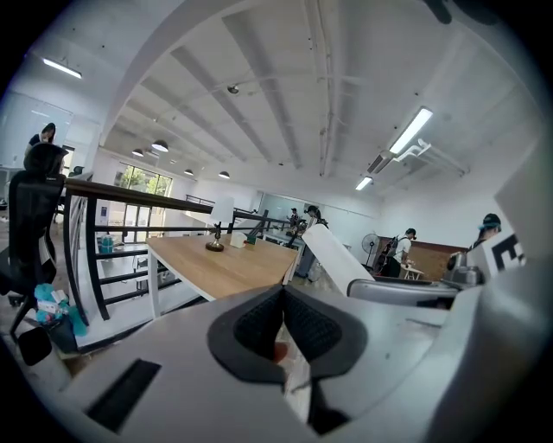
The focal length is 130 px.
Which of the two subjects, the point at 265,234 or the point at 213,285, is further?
the point at 265,234

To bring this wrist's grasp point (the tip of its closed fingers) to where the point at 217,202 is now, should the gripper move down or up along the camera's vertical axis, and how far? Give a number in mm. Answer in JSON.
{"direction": "up", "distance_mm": 172}

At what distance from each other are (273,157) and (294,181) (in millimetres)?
1423

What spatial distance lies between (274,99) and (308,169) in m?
3.473

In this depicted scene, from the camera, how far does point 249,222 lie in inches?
174.09

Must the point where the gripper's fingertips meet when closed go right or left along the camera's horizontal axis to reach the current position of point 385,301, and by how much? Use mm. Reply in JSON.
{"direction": "right", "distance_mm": 85}

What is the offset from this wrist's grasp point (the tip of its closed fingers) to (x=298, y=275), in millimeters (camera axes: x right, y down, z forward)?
(433, 1102, 2490)

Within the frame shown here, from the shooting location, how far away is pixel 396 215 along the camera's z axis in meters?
3.792

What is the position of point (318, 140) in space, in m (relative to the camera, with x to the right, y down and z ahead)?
(1.209, -2.371, 3.419)

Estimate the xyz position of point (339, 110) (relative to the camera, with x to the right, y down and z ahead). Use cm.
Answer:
(123.6, -221.6, 201.1)

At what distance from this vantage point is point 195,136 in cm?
424.3

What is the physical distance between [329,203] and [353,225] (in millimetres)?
1306

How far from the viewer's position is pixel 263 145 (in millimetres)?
4690

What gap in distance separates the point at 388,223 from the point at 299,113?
487.5 centimetres

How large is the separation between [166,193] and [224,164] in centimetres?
338.5

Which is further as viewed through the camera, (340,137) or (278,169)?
(278,169)

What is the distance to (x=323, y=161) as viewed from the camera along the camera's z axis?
13.381ft

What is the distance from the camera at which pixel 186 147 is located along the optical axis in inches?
198.23

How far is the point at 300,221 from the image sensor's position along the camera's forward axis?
201.3 cm

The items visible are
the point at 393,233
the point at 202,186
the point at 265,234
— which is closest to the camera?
the point at 265,234

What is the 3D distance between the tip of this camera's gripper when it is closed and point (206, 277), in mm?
544

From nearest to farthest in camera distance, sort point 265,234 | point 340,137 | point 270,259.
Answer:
point 270,259 → point 265,234 → point 340,137

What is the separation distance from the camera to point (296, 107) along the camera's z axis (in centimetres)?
245.3

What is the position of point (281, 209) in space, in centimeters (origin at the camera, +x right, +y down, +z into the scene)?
(16.4, -47.7, 570.7)

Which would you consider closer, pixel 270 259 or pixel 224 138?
pixel 270 259

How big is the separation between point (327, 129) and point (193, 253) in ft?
11.047

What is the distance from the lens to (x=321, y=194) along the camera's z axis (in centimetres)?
519.8
